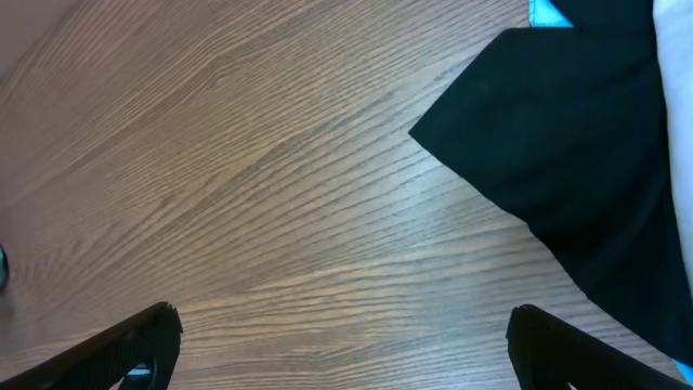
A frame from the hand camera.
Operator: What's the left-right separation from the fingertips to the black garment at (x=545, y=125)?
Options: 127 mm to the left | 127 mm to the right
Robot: 127 mm to the right
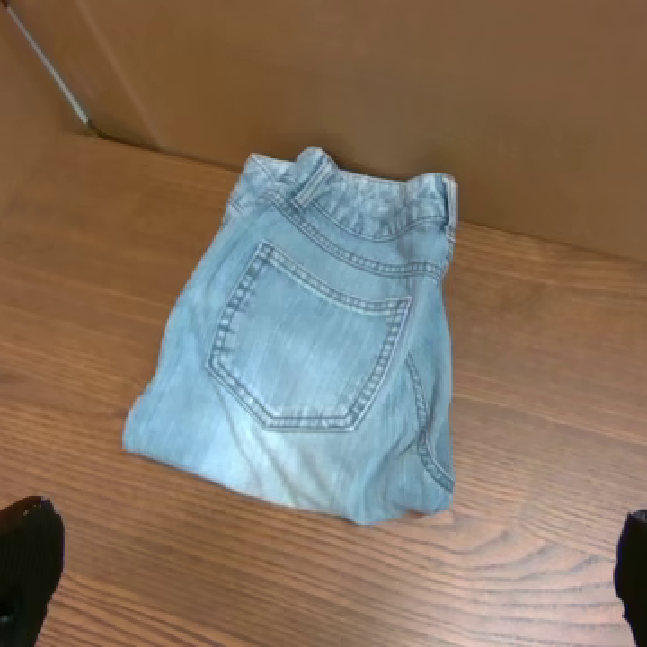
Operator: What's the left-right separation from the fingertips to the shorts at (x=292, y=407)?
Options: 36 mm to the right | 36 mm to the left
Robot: 36 mm to the left
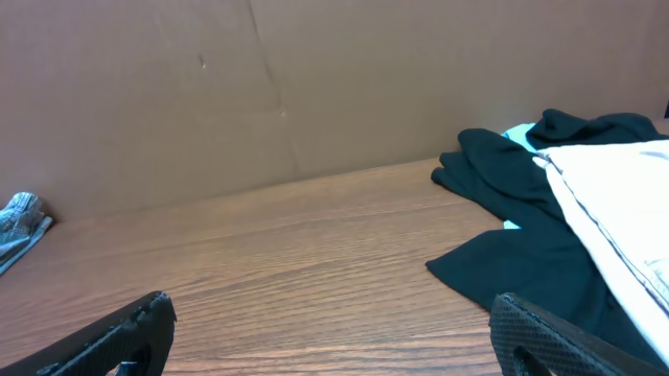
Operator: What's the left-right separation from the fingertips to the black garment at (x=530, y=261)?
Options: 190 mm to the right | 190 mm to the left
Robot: 190 mm to the right
